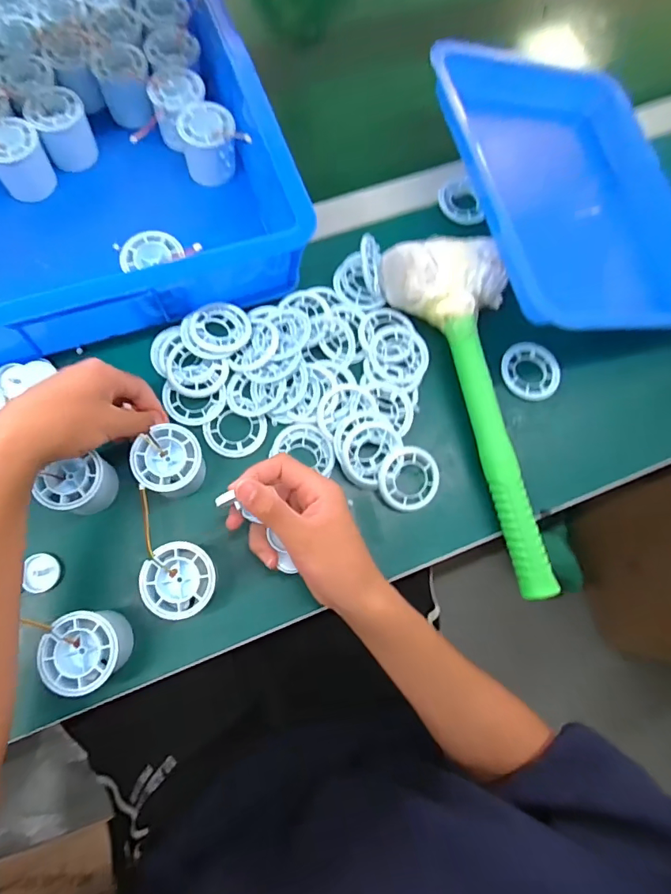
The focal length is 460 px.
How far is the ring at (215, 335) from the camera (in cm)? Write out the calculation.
Edges: (180, 331), (251, 331)
Physical size ≈ 6.8 cm
Size in pixels = 251 - 180 = 71 px
Distance = focal length · physical size / size in pixels = 460 · 6.8 / 71 = 44.1 cm
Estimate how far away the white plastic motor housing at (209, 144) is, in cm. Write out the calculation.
Edges: (199, 102), (221, 185)
Physical size ≈ 9.1 cm
Size in pixels = √((221 - 199)² + (185 - 102)²) = 86 px
Distance = focal length · physical size / size in pixels = 460 · 9.1 / 86 = 48.7 cm
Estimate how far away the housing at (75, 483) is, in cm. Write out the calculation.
Edges: (33, 485), (118, 484)
Physical size ≈ 7.2 cm
Size in pixels = √((118 - 33)² + (485 - 484)²) = 85 px
Distance = focal length · physical size / size in pixels = 460 · 7.2 / 85 = 39.0 cm
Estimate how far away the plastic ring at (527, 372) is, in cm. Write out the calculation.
Edges: (500, 371), (561, 371)
Physical size ≈ 6.1 cm
Size in pixels = 561 - 500 = 61 px
Distance = focal length · physical size / size in pixels = 460 · 6.1 / 61 = 46.0 cm
